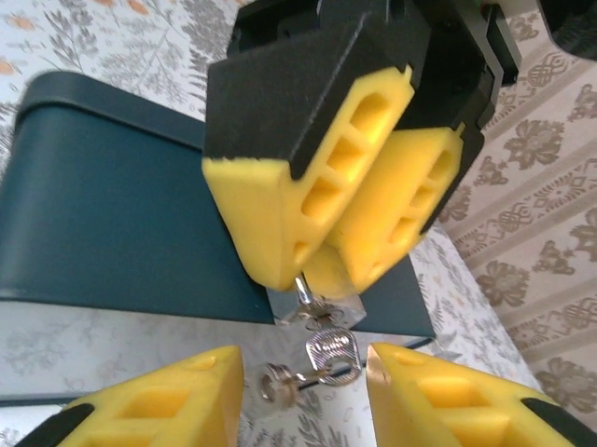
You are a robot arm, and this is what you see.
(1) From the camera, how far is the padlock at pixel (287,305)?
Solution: 3.8 inches
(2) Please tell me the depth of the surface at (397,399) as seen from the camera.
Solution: 2.7 inches
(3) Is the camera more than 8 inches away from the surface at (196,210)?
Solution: No
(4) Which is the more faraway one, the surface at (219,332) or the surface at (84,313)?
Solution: The surface at (219,332)
